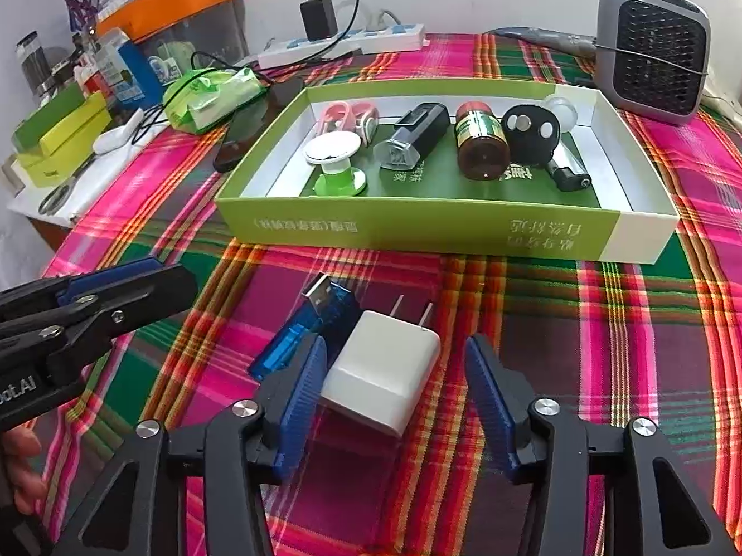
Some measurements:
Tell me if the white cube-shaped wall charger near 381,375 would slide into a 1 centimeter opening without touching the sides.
no
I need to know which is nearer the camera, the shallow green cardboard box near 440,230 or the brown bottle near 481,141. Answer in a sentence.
Comparing the shallow green cardboard box near 440,230 and the brown bottle near 481,141, the smaller distance from the camera belongs to the shallow green cardboard box.
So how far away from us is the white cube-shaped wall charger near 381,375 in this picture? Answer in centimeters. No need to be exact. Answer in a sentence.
The distance between the lens and the white cube-shaped wall charger near 381,375 is 11 centimeters.
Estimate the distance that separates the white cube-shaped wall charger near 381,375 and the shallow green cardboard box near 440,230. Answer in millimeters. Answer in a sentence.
Measured point to point, the white cube-shaped wall charger near 381,375 and the shallow green cardboard box near 440,230 are 71 millimeters apart.
